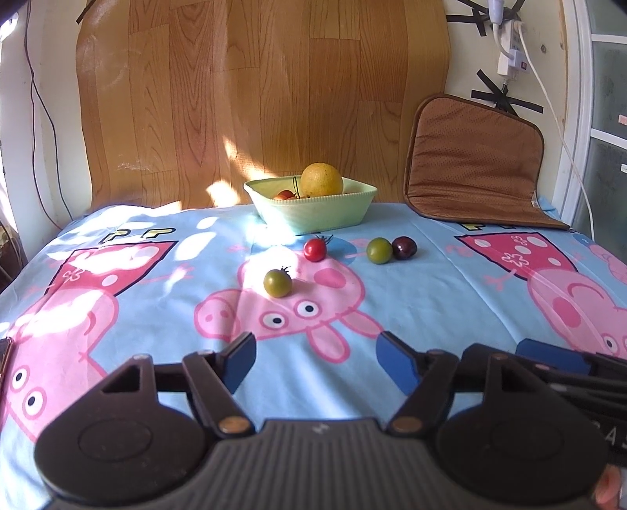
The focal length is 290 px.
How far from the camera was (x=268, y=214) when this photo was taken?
391 millimetres

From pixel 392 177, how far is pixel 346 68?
0.240 meters

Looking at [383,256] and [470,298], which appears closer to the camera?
[470,298]

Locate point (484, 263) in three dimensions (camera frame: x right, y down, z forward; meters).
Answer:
(0.205, -0.008, 0.327)

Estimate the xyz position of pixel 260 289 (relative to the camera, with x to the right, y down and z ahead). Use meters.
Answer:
(-0.058, 0.019, 0.279)

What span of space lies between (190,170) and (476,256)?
0.532 m

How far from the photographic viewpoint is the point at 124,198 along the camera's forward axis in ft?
1.708

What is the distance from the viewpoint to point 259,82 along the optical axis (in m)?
0.440

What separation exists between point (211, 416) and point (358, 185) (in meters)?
0.446

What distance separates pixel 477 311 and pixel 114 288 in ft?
1.261

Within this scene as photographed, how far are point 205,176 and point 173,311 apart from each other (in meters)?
0.379

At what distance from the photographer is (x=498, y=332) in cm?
22.3

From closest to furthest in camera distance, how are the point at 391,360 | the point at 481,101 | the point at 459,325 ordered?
the point at 391,360 < the point at 459,325 < the point at 481,101

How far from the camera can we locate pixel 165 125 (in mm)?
466

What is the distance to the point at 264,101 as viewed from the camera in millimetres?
460

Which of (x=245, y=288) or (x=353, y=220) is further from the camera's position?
(x=353, y=220)

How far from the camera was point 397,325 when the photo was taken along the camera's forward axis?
0.775ft

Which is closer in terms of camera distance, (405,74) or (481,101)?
(405,74)

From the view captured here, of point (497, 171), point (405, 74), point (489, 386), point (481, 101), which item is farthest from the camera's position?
point (497, 171)

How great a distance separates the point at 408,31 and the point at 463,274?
45.4 centimetres

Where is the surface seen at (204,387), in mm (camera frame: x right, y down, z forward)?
(-34, 34, 76)

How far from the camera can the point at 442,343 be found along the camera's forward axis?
21.7cm

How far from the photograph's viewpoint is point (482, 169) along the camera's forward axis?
0.548m
